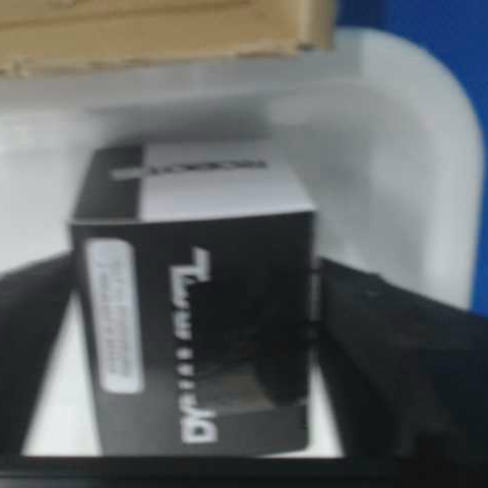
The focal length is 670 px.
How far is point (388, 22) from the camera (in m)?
0.16
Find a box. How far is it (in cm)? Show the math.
Pixel: (192, 236)
Edge pixels: (81, 298), (309, 298)
Size in the image = 309 − 81 = 228 px
True size ≈ 4.5 cm
Depth = focal length × true size / size in the image = 670 × 4.5 / 228 = 13.2 cm
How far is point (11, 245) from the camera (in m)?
0.19
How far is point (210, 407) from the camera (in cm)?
14.3
